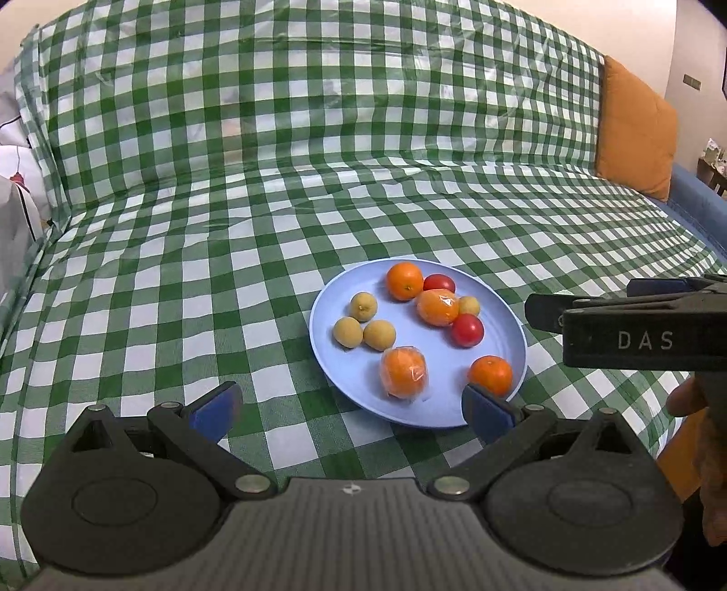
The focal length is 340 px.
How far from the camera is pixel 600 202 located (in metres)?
0.666

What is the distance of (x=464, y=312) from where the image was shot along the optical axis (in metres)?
0.322

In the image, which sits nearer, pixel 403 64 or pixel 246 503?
pixel 246 503

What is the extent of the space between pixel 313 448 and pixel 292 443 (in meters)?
0.016

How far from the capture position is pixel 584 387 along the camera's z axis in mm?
278

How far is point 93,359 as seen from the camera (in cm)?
25.9

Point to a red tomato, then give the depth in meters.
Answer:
(440, 283), 0.343 meters

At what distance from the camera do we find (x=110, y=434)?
0.065 metres

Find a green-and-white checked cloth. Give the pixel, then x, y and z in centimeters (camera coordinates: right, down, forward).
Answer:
(226, 227), at (-17.4, -10.3, 43.1)

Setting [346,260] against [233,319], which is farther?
[346,260]

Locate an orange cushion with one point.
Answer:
(636, 132)

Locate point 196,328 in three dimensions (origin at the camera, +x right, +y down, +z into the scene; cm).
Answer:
(-15.8, 2.4, 31.2)

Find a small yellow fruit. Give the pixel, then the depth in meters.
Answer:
(470, 306), 0.324 meters

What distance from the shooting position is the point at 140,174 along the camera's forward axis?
0.476 m

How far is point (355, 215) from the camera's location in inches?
18.64

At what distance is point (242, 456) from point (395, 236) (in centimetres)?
33.0

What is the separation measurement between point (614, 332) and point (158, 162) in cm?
63.4

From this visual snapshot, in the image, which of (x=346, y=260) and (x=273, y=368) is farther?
(x=346, y=260)

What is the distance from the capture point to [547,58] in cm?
60.9

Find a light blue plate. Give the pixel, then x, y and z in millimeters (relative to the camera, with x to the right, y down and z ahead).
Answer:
(509, 318), at (156, 15, 315)

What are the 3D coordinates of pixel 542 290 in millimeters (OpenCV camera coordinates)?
(245, -17, 392)

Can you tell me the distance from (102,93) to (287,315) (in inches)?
20.23
